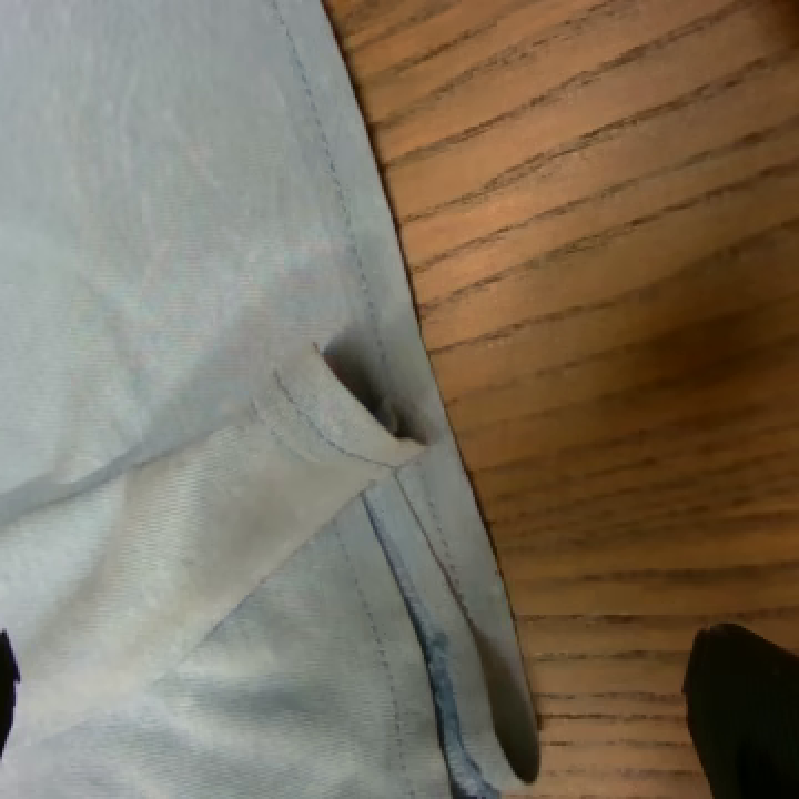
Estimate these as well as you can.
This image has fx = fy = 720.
In the gripper's frame, the cloth at column 16, row 218 sits relative to its pointing line, up or down, at thirty-seven millimetres up.
In the photo, the cloth at column 16, row 218 is found to the left of the gripper.
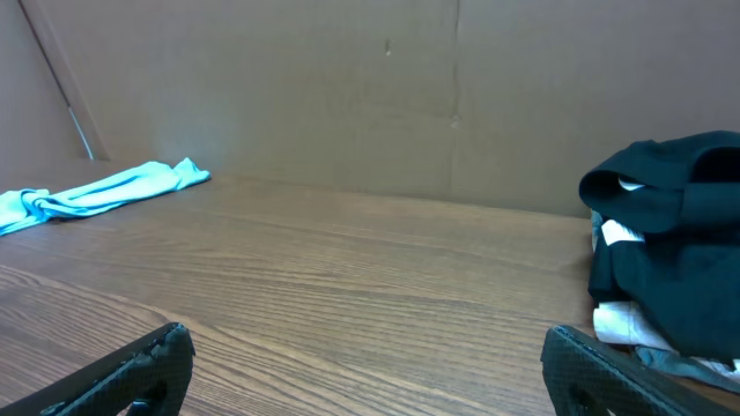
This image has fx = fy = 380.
In the photo, the cloth at column 661, row 188 is found to the right of the gripper.
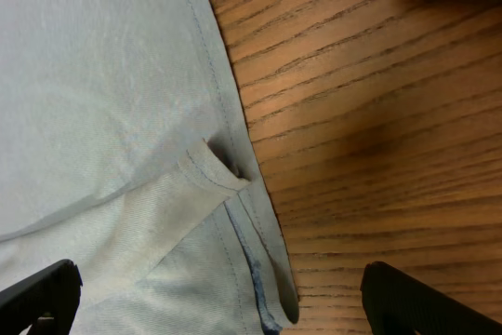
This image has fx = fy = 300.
In the photo, the cloth at column 79, row 87 is found to the left of the gripper.
